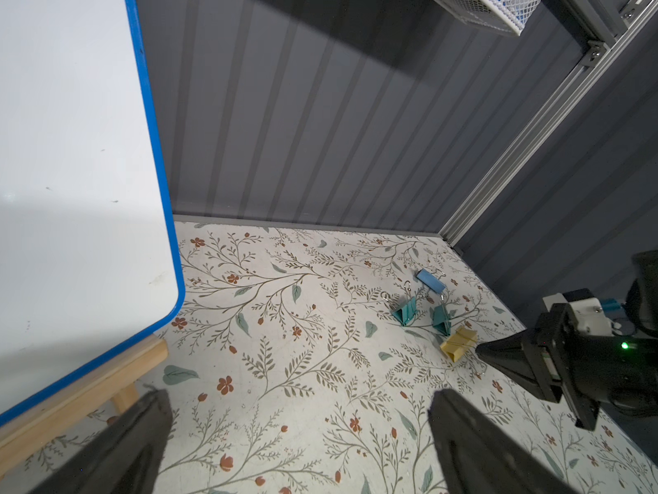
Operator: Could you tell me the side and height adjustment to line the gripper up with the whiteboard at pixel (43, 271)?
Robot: Left by 0.128 meters, up by 0.014 meters.
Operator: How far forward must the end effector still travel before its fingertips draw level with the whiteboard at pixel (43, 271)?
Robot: 0.058 meters.
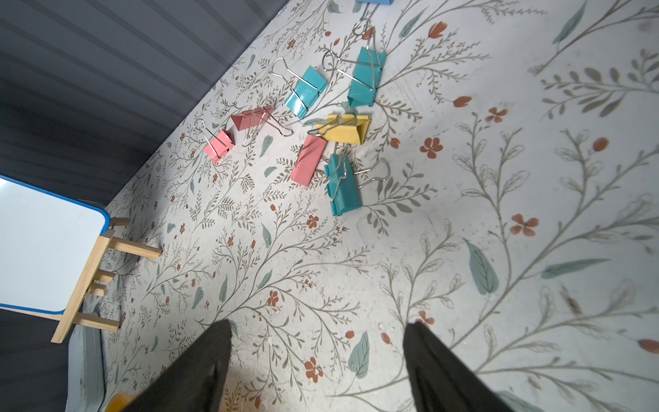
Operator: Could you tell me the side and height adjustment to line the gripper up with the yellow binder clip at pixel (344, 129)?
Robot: Right by 0.022 meters, up by 0.046 meters.
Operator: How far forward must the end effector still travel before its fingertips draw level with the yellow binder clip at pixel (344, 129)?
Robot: 0.168 meters.
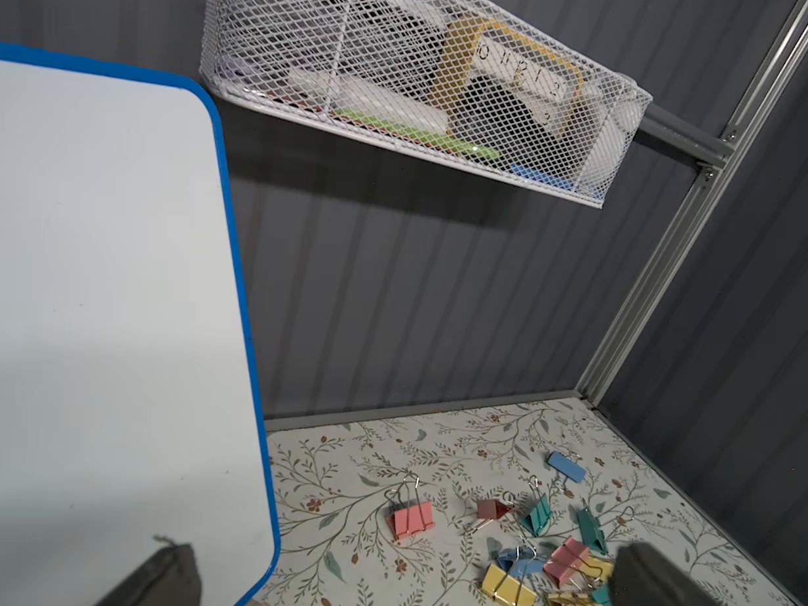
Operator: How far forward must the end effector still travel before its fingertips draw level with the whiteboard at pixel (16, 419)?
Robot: 0.081 meters.
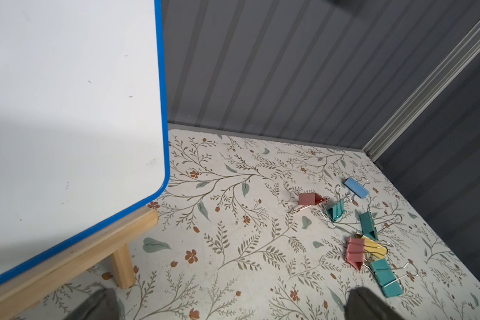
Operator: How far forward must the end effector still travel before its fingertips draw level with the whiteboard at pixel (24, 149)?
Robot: 0.065 meters.
